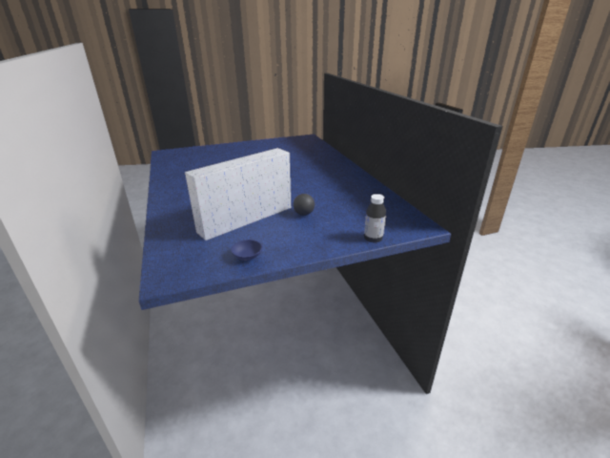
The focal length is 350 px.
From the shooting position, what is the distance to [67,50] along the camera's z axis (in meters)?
1.156

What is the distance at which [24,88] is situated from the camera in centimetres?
77.3

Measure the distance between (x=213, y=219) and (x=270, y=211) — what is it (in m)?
0.190

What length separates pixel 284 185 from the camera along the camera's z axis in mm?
1075

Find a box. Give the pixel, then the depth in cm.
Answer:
(239,192), 97.7 cm

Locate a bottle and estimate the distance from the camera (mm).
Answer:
(375, 219), 912 mm

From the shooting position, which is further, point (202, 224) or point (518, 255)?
point (518, 255)

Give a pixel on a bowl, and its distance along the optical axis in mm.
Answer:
[247,249], 916 mm

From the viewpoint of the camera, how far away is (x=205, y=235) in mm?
957

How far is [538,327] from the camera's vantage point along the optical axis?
1.651 meters

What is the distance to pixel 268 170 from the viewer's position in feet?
3.321

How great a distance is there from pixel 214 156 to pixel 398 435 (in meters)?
1.317

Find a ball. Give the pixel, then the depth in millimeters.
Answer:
(303, 204), 1040 millimeters

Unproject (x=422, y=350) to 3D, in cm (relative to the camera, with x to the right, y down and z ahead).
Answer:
(44.3, 45.7, 132.9)

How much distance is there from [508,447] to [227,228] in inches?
46.57

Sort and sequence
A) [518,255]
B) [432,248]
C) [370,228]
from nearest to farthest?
[370,228] → [432,248] → [518,255]

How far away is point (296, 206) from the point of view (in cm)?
104.8

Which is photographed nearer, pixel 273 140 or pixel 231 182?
pixel 231 182

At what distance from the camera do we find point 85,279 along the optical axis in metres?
0.933

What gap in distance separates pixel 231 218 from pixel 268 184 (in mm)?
148

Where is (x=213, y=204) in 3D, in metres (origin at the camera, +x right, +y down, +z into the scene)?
(-0.244, -0.064, 0.936)
